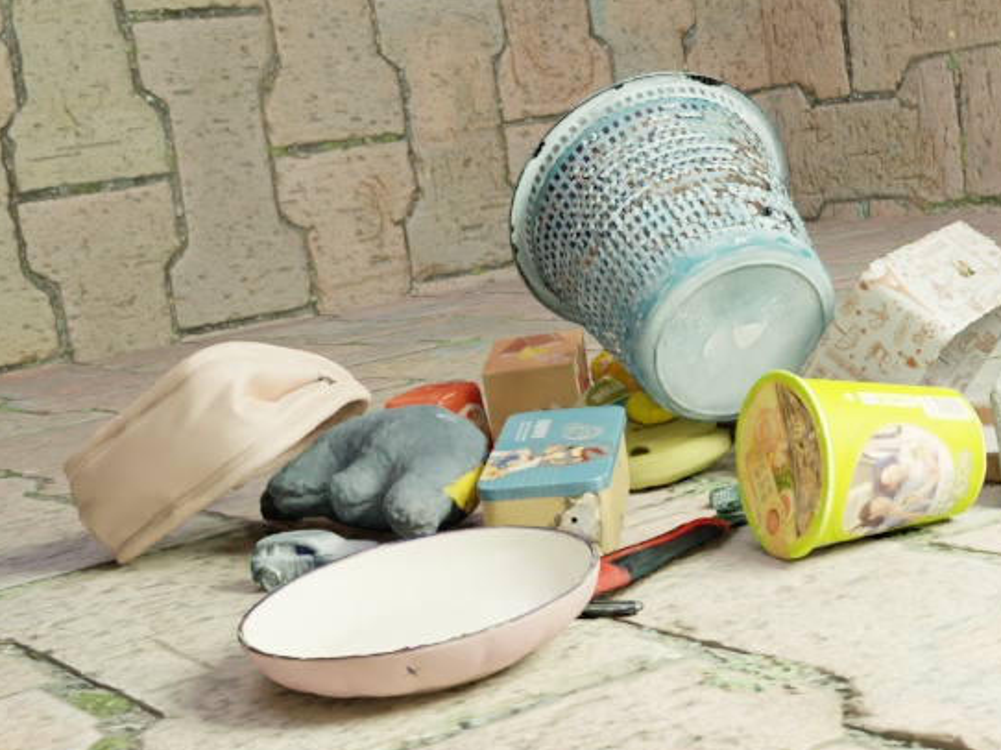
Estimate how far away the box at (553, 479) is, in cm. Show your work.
Endpoints: (478, 481), (630, 481)
Actual size ≈ 10.1 cm
Size in pixels = 630 − 478 = 152 px
Focal length ≈ 1690 px
Depth = focal length × actual size / size in pixels = 1690 × 10.1 / 152 = 112.3 cm
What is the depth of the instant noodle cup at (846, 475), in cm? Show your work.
Endpoints: (736, 463), (987, 463)
Actual size ≈ 15.1 cm
Size in pixels = 987 − 736 = 251 px
Depth = focal length × actual size / size in pixels = 1690 × 15.1 / 251 = 101.7 cm
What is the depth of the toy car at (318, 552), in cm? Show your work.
Endpoints: (259, 588), (374, 539)
Actual size ≈ 8.1 cm
Size in pixels = √((374 − 259)² + (588 − 539)²) = 125 px
Depth = focal length × actual size / size in pixels = 1690 × 8.1 / 125 = 109.5 cm
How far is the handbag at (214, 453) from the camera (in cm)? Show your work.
Endpoints: (79, 521), (326, 357)
Actual size ≈ 22.5 cm
Size in pixels = √((326 − 79)² + (521 − 357)²) = 296 px
Depth = focal length × actual size / size in pixels = 1690 × 22.5 / 296 = 128.5 cm
